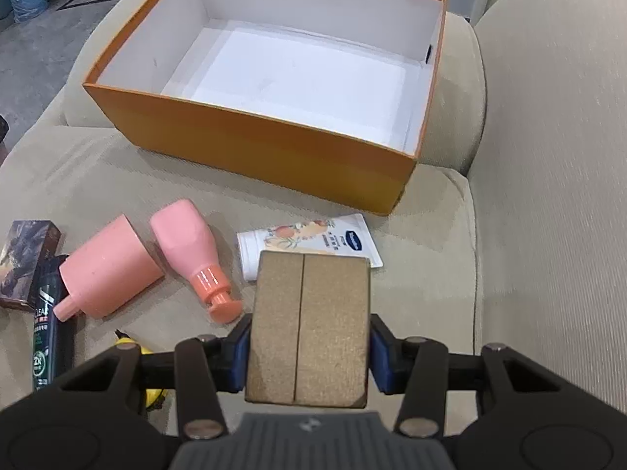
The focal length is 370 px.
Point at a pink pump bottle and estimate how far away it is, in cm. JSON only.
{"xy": [193, 249], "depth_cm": 26.4}
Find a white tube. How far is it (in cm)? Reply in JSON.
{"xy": [313, 239], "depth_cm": 29.4}
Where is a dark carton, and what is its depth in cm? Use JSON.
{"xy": [27, 263], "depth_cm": 25.8}
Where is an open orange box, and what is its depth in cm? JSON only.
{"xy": [260, 141], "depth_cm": 27.8}
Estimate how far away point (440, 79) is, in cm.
40.6
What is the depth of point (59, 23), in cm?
150.9
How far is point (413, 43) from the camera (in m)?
0.37
